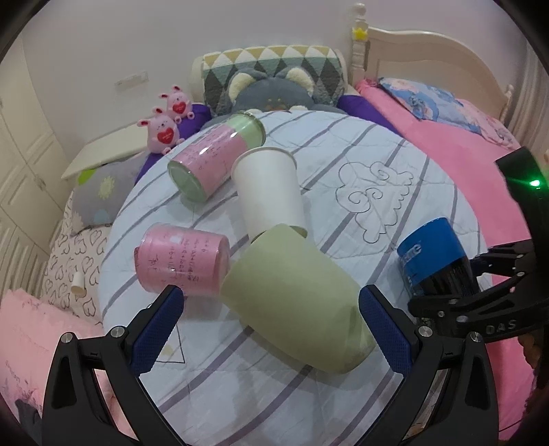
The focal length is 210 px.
Operator: Which is nearest the camera out of the white paper cup seen at [271, 192] and the spot at pixel [203, 53]? Tell me briefly.
Robot: The closer one is the white paper cup seen at [271, 192].
Operator: If you stretched a string from the white paper cup seen at [271, 192] straight to the green cup seen at [295, 305], how long would it be? Measure in inches. No need to be exact. Tell me briefly.
Robot: I get 4 inches.
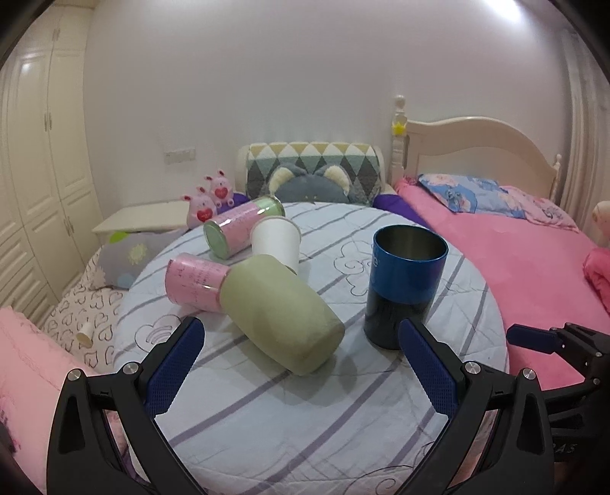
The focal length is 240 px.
Operator: Which is nearest the camera out of the spot at pixel [152, 173] and the round striped table seen at [305, 411]? Tell me briefly.
Robot: The closer one is the round striped table seen at [305, 411].
Operator: If you stretched a string from the white cup seen at [276, 242] straight to the round striped table seen at [305, 411], how long would it be? Measure in inches. No need to be exact. Tell me briefly.
Robot: I get 8 inches.
